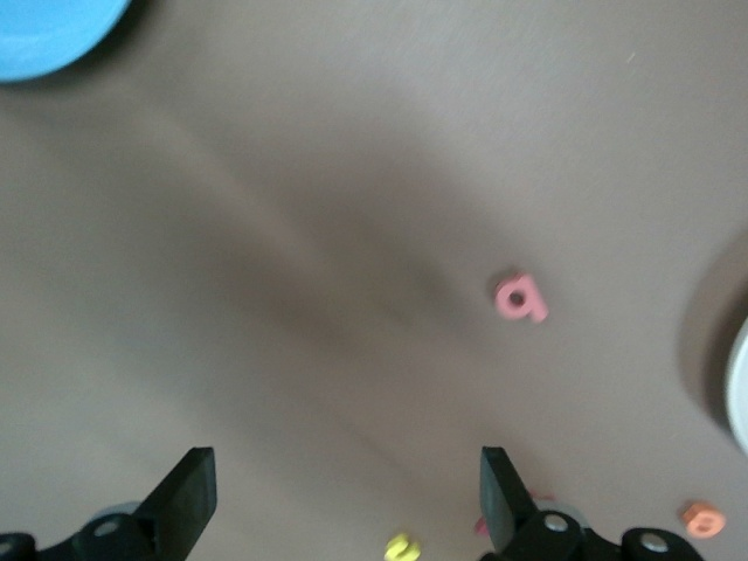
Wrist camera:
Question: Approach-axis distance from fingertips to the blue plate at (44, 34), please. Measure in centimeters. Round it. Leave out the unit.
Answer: 8

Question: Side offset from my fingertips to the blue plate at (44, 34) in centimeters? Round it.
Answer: left: 16

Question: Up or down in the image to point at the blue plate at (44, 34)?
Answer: up

